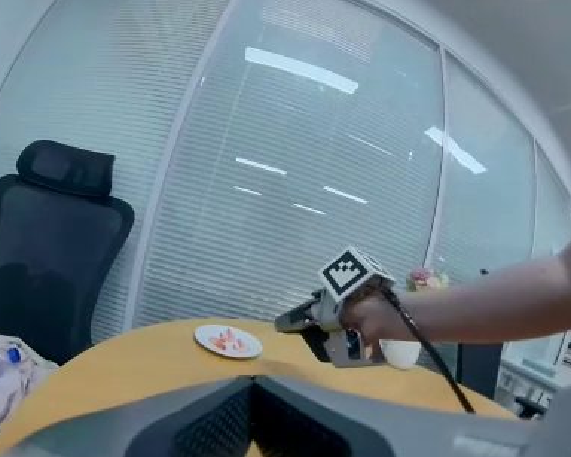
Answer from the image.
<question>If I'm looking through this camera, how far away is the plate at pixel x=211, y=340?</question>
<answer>Somewhere near 0.42 metres.</answer>
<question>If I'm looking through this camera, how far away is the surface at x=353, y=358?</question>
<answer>Somewhere near 0.26 metres.</answer>
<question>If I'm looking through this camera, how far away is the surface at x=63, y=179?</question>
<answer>Somewhere near 0.49 metres.</answer>
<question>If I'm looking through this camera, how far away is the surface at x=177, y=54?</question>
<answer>Somewhere near 0.71 metres.</answer>
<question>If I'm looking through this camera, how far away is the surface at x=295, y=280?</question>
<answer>Somewhere near 0.78 metres.</answer>
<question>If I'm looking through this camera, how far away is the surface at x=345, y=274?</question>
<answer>Somewhere near 0.31 metres.</answer>
